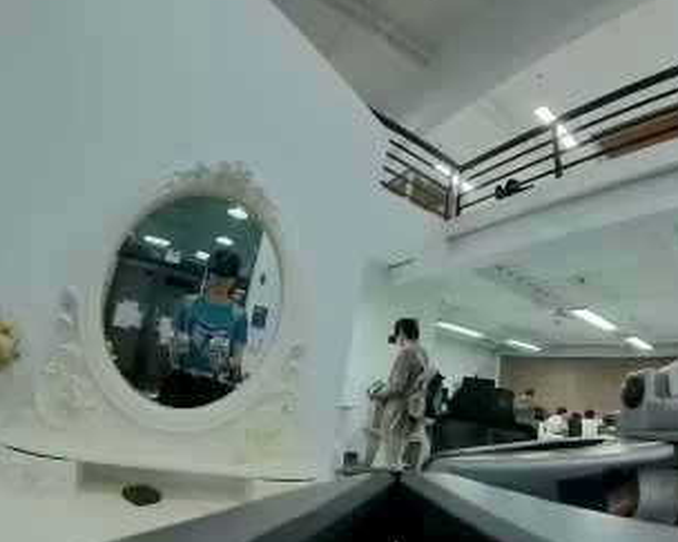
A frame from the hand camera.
depth of the compact at x=141, y=491 = 0.62 m.
depth of the surface at x=627, y=188 = 1.85 m.
depth of the surface at x=625, y=114 = 2.20 m.
depth of the surface at x=99, y=273 = 0.74 m.
depth of the surface at x=654, y=128 = 1.94 m.
